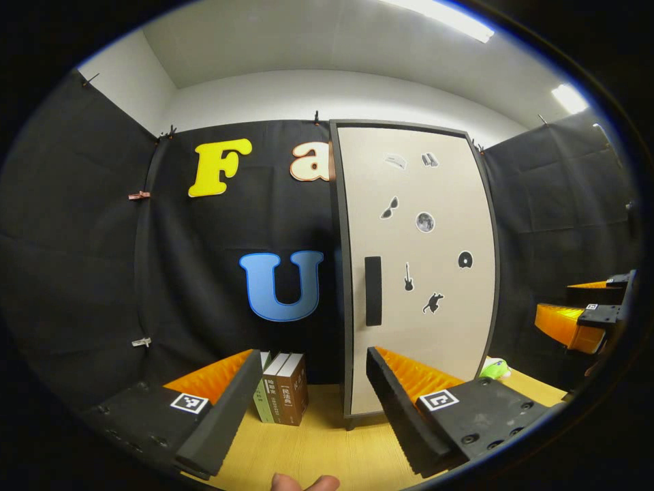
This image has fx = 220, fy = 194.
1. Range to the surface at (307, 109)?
94 cm
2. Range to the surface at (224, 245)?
81 cm
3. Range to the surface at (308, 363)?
81 cm
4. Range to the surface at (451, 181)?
44 cm
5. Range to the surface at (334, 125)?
46 cm
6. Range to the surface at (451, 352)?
41 cm
